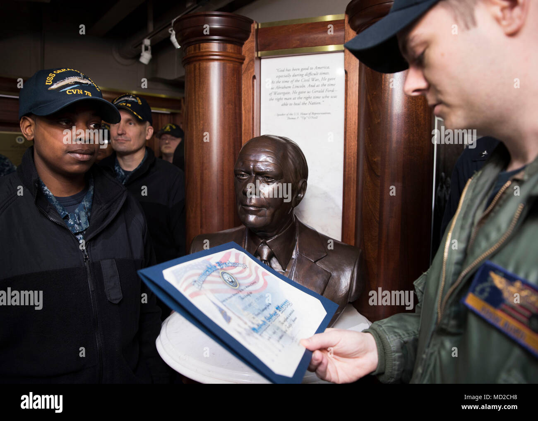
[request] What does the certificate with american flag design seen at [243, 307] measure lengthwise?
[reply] 317 mm
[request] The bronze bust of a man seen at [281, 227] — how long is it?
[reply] 529 mm
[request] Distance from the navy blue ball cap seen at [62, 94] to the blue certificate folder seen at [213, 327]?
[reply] 764 mm
